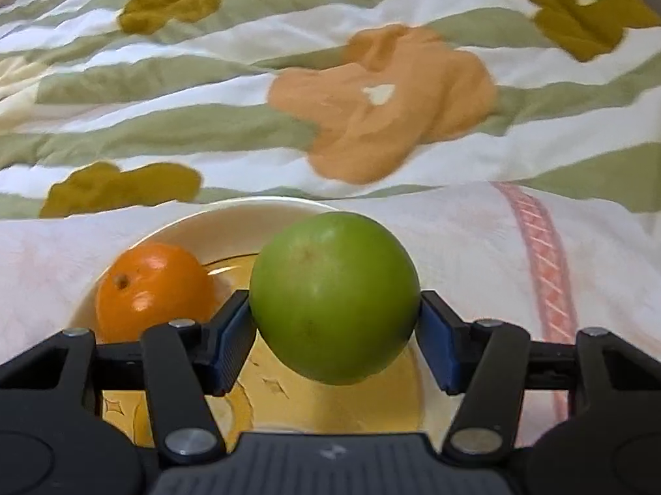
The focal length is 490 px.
### Is the green apple narrow enough to fit between gripper fingers that open to 10 centimetres? True or false?
True.

### Which way along the image's horizontal axis does the green apple need to go to meet the orange near 156,290? Reply with left or right.
Left.

### Left or right: which way does the green apple travel to reach the plate near 221,219 in this shot?
Left.

### Imagine the robot picked up the orange near 156,290 and placed it at the green apple. Would it have moved the object closer to the camera or farther from the camera?
Closer.

### If the plate near 221,219 were pushed to the green apple, would it move closer to the viewer or farther from the viewer?
Closer.

